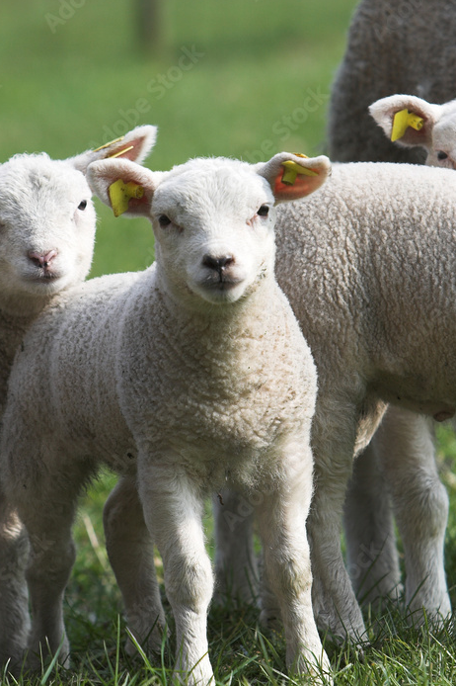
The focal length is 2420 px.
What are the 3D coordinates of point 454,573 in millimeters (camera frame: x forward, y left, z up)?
(8461, -791, -805)

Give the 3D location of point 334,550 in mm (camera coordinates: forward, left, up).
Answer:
(6952, -305, -594)

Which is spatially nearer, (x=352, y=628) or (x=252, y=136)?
(x=352, y=628)

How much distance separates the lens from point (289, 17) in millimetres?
30875

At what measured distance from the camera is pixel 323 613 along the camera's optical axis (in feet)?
23.1

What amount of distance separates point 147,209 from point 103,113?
16510mm

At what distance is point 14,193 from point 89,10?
1143 inches

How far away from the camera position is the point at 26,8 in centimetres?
3555

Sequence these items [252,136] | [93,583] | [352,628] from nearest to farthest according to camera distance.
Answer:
1. [352,628]
2. [93,583]
3. [252,136]

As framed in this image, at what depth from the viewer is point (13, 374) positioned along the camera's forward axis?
285 inches

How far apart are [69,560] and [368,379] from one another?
1.10 m

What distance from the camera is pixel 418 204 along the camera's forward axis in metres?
6.74

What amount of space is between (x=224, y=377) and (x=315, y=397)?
1.41ft

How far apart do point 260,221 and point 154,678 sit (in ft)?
3.96

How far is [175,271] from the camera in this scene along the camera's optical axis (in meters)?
5.97

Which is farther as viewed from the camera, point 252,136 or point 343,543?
point 252,136

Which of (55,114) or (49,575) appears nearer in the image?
(49,575)

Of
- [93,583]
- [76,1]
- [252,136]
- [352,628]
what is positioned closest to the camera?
[352,628]

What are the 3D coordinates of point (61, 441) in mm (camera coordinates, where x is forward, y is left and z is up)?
(6890, 475, -280)

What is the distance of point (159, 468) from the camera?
6113mm

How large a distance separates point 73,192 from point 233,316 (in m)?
1.09

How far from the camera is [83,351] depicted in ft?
22.2

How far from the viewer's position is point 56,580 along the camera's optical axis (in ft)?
23.9
